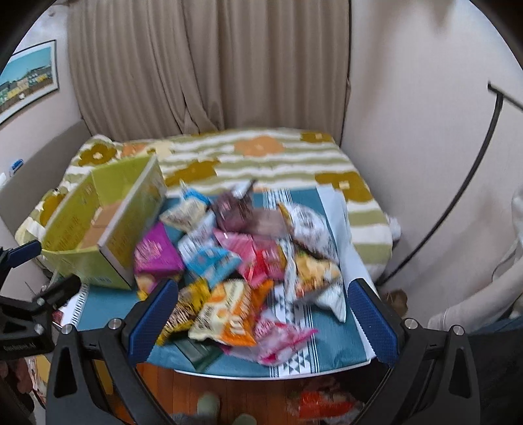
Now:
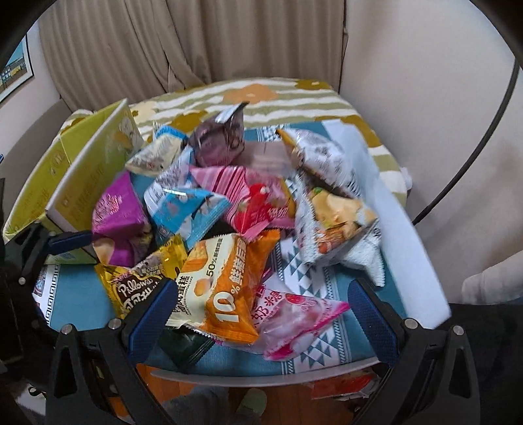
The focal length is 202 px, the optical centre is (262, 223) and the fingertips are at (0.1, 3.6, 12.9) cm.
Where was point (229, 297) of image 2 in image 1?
[240, 319]
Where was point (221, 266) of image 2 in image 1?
[235, 301]
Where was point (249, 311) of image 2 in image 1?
[251, 330]
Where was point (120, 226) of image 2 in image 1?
[163, 268]
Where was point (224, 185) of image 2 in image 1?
[238, 248]
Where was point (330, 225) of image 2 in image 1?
[306, 279]
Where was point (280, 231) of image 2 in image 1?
[274, 281]
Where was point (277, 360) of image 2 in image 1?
[267, 364]
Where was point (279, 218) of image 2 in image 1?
[274, 272]
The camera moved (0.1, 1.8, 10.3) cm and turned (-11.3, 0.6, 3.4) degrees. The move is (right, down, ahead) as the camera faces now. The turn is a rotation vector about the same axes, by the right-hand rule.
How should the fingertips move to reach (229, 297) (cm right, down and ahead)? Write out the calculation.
Match in image 1: (240, 319)
Lens distortion: too large to triangulate
Depth by eye ≈ 14.2 cm
Right of the camera ≈ -2.4 cm
Down from the camera ≈ 5.5 cm
Offset = (right, down, depth) − fingertips = (-2.4, 5.5, 14.2) − (0.1, 3.6, 12.9) = (-2.5, 1.9, 1.3) cm
Between the fingers? no
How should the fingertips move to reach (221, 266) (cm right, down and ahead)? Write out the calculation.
Match in image 1: (235, 301)
Lens distortion: small
Without the rotation = (235, 301) rotated by (11.3, -0.6, -3.4) degrees = (238, 259)
Parallax in x = 238 − 221 = 17 px
Pixels from centre = 238 − 262 = -24 px
Depth = (focal length × move right − pixels from centre × move ahead) / parallax = (202 × 0.1 − (-24) × 10.3) / 17 = (20.2 − (-247.2)) / 17 = 267.4 / 17 = 15.7 cm
Right of the camera = (x − centre x) × depth / focal length = (221 − 262) × 15.7 / 202 = -3.2 cm
Down from the camera = (y − centre y) × depth / focal length = (266 − 223) × 15.7 / 202 = 3.3 cm
Offset = (right, down, depth) − fingertips = (-3.2, 3.3, 15.7) − (0.1, 3.6, 12.9) = (-3.3, -0.3, 2.8) cm
Between the fingers? no
